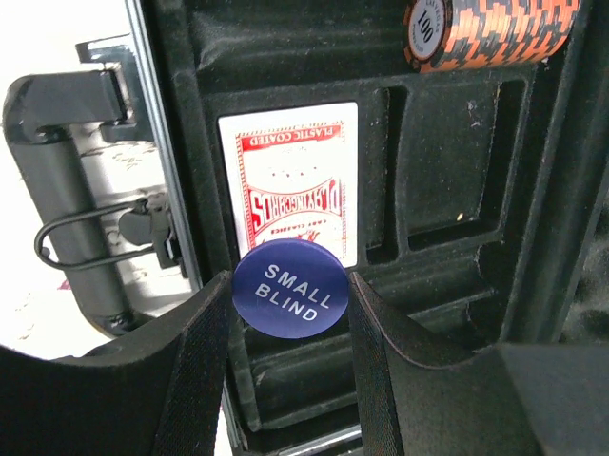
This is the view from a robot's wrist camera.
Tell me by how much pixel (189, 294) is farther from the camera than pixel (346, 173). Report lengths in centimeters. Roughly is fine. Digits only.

3

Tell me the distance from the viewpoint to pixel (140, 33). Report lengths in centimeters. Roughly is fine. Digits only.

12

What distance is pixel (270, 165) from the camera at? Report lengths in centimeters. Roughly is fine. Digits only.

17

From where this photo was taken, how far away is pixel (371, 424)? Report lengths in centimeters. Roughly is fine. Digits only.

9

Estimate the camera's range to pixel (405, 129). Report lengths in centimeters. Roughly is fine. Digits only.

20

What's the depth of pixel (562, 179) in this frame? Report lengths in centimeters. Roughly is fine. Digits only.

21

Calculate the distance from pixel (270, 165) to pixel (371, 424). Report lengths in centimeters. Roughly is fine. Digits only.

12

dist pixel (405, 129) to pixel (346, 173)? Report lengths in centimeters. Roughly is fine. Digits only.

4

